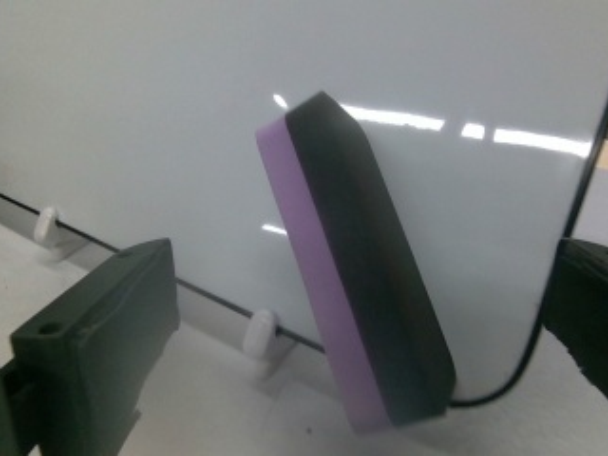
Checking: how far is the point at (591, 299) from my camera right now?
Approx. 8.1 centimetres
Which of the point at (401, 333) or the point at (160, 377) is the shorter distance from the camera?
The point at (401, 333)
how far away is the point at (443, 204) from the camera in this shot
Approx. 16.1 centimetres
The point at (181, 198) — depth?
Approx. 22.0 centimetres
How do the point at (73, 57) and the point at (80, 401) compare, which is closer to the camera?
The point at (80, 401)
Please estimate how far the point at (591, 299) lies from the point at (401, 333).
Approx. 5.0 centimetres
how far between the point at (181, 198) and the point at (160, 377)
Approx. 9.0 centimetres
